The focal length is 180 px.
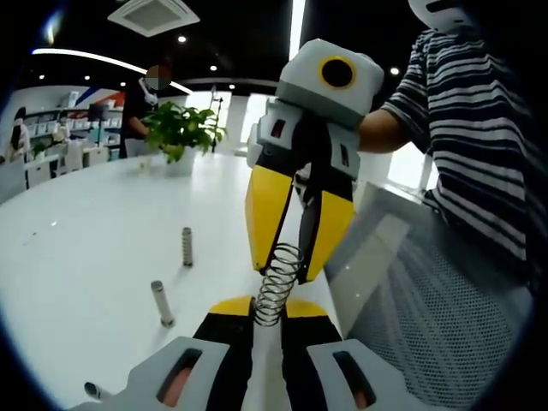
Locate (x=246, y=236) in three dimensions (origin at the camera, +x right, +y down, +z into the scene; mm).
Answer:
(-47, 46, 342)

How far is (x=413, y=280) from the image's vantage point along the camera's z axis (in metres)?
0.162

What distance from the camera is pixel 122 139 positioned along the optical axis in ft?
3.074

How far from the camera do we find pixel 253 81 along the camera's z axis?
3534 millimetres

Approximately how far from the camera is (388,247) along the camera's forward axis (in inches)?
9.06

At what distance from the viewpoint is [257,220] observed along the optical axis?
0.076 metres

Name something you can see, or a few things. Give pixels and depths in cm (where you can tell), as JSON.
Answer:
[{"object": "metal pin", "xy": [160, 303], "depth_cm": 12.3}, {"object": "spring", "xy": [276, 282]}, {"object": "tabletop", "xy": [86, 257]}]

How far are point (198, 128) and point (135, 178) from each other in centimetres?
32.7

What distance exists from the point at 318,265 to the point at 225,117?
16.922ft

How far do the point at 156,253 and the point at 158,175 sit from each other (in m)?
0.547

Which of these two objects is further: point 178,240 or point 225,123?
point 225,123

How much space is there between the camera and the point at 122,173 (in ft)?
1.995

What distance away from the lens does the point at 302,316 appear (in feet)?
0.262

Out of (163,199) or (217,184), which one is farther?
(217,184)

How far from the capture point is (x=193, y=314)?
159 millimetres

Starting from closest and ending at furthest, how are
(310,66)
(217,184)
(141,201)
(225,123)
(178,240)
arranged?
(310,66) → (178,240) → (141,201) → (217,184) → (225,123)

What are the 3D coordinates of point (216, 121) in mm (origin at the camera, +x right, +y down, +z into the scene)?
(-244, -409, 714)

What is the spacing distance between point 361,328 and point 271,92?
5127 millimetres
